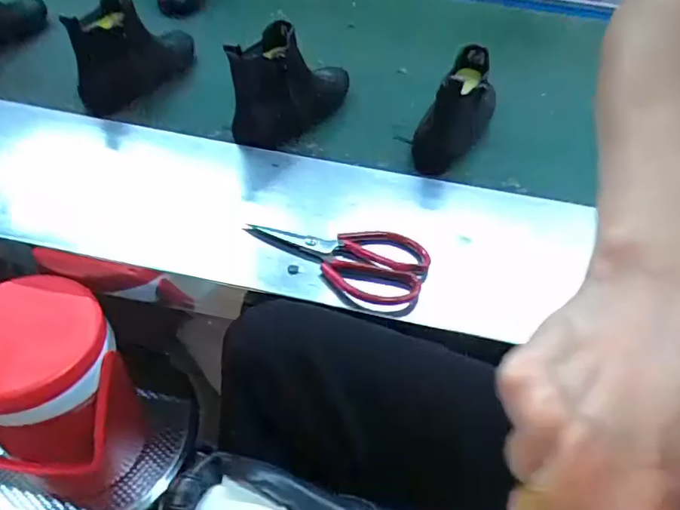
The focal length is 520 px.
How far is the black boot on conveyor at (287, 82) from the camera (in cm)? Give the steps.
Edges: (278, 20), (278, 148)
Real span ≈ 17.7 cm
Apparent span = 148 - 20 = 128 px
Depth = focal length * real span / apparent span = 520 * 17.7 / 128 = 71.9 cm
